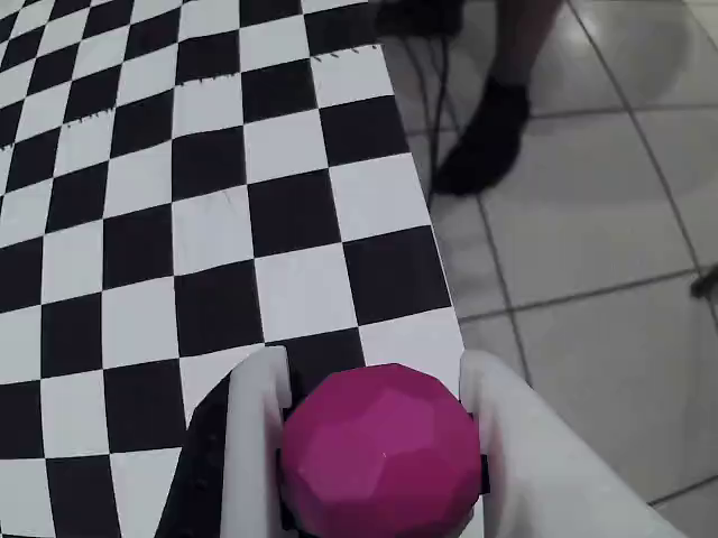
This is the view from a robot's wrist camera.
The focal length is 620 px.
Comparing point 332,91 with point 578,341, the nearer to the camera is point 332,91.
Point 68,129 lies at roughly 0.16 meters from the camera.
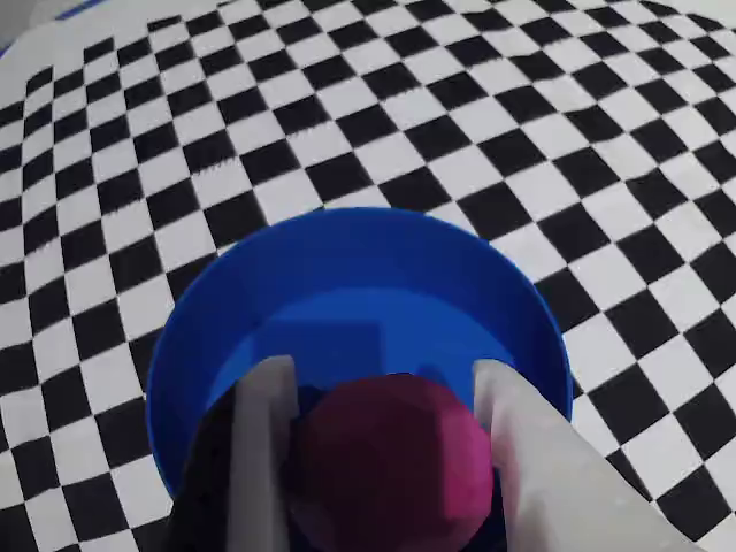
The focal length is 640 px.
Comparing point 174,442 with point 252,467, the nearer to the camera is point 252,467.
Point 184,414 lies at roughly 0.16 meters from the camera.
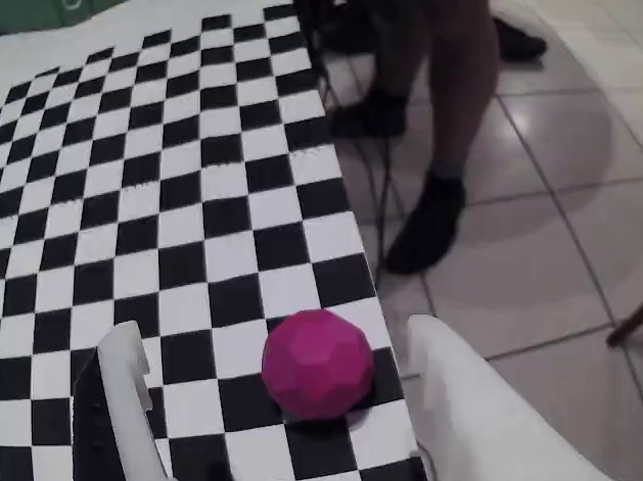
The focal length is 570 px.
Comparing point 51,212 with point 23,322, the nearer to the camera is point 23,322.
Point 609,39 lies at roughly 1.41 meters from the camera.
